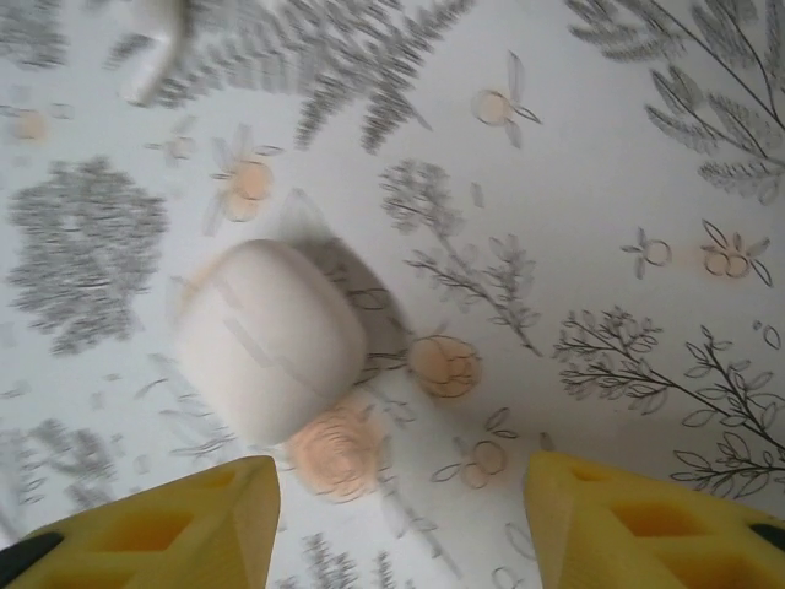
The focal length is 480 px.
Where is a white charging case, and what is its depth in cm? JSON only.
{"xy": [271, 338], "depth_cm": 11.2}
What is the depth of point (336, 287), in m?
0.129
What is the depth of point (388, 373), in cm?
12.7
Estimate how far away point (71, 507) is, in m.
0.154
